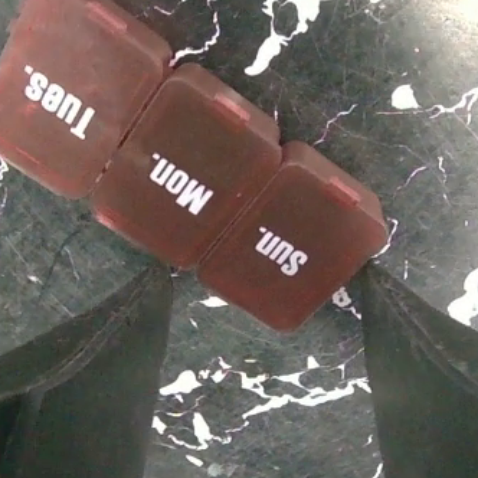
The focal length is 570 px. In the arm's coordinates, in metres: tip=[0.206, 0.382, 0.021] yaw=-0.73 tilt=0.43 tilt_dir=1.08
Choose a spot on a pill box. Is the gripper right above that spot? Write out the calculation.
Pill box: at (176, 169)
Going straight down, the gripper lands at: (264, 277)
Error right in the picture ≈ -0.016 m
Error up in the picture ≈ 0.038 m
Picture right, in the arm's axes = (cos(yaw), sin(yaw)) = (cos(-0.73), sin(-0.73)) = (0.745, -0.667)
Picture up, in the arm's axes = (-sin(yaw), cos(yaw)) = (0.667, 0.745)
Move = error right * picture right + error up * picture up = -0.016 * (0.745, -0.667) + 0.038 * (0.667, 0.745) = (0.013, 0.039) m
Goal = tip + move = (0.206, 0.382) + (0.013, 0.039) = (0.219, 0.421) m
Length of the move = sqrt(0.013^2 + 0.039^2) = 0.041 m
Lined up (within 0.02 m)? 0.041 >= 0.02, so no
